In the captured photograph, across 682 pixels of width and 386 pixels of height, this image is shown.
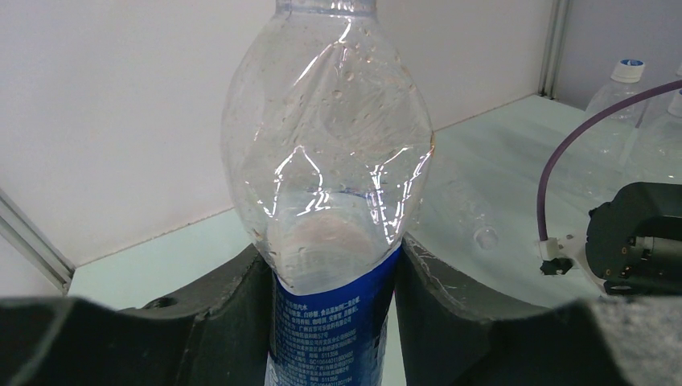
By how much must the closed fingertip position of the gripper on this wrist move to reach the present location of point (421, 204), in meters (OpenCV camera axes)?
(0.141, 0.001, 0.466)

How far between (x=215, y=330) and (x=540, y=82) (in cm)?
105.9

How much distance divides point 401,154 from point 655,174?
1.939 feet

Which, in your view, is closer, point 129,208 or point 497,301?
point 497,301

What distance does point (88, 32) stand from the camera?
1.644 feet

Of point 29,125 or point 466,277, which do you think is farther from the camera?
point 29,125

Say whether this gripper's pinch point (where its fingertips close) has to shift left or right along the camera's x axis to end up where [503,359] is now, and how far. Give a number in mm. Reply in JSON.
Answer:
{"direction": "right", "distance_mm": 27}

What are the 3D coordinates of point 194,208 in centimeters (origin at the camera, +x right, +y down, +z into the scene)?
(-30.1, 3.0, 69.6)

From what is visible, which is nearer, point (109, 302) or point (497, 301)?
point (497, 301)

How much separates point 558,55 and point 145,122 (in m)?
0.949

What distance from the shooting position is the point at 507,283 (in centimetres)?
45.9

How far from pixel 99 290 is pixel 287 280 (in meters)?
0.652

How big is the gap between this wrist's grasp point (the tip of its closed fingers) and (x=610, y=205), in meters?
0.212

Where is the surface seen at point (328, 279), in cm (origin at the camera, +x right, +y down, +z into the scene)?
(-0.4, 2.2, 9.0)

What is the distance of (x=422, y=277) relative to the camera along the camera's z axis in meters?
0.094

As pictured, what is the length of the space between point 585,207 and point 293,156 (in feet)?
1.983

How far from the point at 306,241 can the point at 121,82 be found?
604 millimetres

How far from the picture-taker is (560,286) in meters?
0.442

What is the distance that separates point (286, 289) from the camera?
0.298ft

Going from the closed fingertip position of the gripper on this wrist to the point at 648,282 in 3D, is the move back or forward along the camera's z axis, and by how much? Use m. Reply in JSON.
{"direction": "forward", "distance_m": 0.073}

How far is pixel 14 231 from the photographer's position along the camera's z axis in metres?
0.572

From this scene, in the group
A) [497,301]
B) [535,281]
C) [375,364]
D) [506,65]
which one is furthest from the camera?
[506,65]

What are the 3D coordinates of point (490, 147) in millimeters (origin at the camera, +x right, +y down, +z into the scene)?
(310, -98, 727)

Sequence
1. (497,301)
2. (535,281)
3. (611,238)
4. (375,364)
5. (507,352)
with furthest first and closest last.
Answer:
(535,281), (611,238), (375,364), (497,301), (507,352)

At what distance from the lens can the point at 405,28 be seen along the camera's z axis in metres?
0.692

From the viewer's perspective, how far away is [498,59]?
82.2 cm

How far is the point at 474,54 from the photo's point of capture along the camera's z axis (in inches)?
31.04
